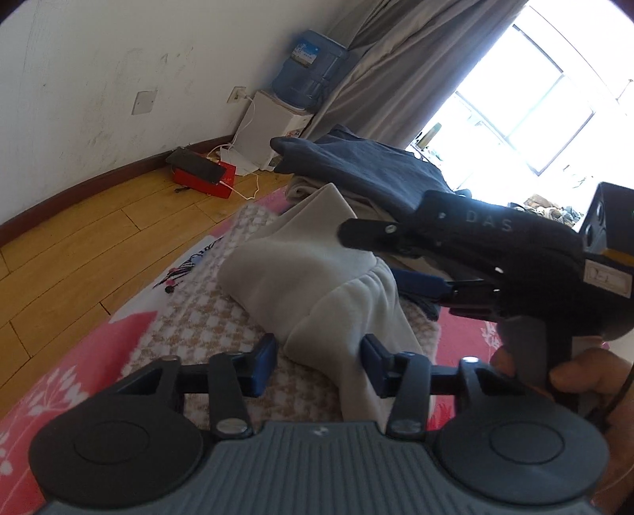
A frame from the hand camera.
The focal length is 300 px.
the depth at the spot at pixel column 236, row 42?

80.6cm.

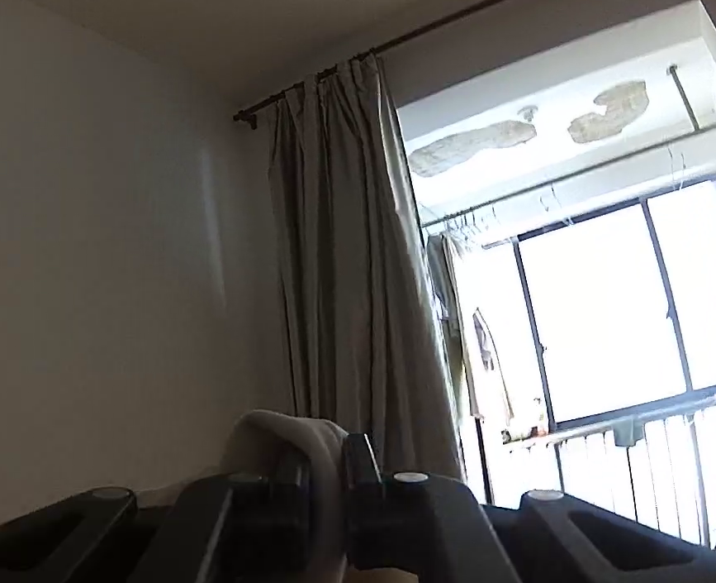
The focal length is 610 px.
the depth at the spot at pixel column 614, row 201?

314.3cm.

